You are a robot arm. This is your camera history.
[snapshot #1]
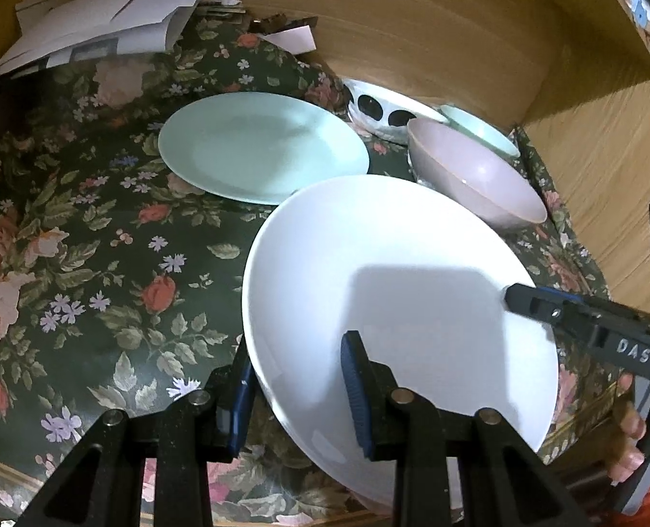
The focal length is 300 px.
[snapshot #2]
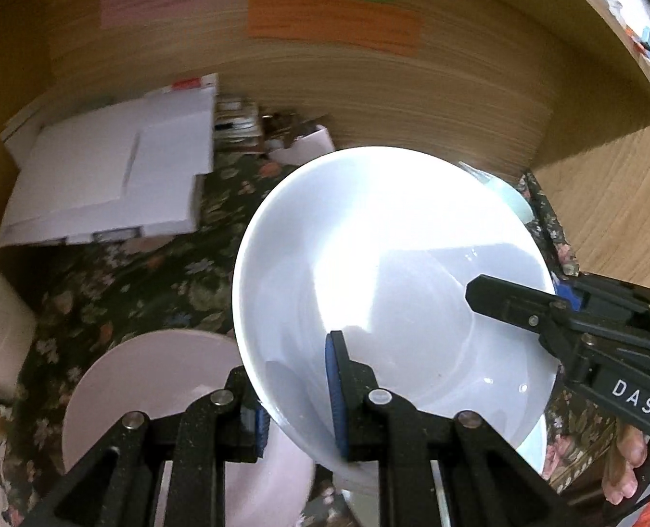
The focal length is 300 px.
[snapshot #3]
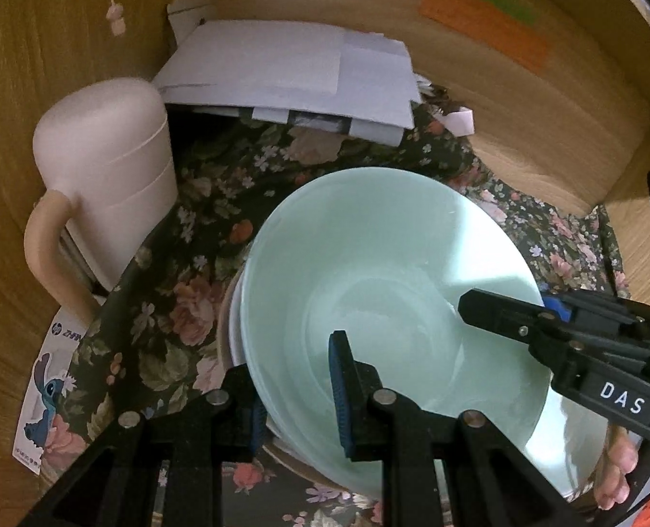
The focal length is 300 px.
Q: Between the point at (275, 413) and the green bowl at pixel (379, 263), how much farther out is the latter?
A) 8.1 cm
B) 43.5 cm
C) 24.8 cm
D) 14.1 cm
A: A
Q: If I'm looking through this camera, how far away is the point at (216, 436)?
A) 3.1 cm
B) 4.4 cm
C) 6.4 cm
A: C
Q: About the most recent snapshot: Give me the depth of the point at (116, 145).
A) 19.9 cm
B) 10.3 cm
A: B
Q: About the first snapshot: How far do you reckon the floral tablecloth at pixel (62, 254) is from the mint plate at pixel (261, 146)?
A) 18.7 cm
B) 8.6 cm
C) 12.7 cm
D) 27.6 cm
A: A
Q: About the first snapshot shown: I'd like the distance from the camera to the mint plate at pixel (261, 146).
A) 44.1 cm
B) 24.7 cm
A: B
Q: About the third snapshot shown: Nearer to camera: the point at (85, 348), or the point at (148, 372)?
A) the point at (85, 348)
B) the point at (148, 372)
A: A
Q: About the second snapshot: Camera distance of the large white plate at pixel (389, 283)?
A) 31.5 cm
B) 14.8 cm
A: B
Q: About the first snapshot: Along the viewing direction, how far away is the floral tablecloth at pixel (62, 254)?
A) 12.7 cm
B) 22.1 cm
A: A
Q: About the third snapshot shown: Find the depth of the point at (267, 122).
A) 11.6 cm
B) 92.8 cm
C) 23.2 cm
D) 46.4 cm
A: C
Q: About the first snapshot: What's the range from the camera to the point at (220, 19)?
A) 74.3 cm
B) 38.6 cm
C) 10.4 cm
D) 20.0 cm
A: D
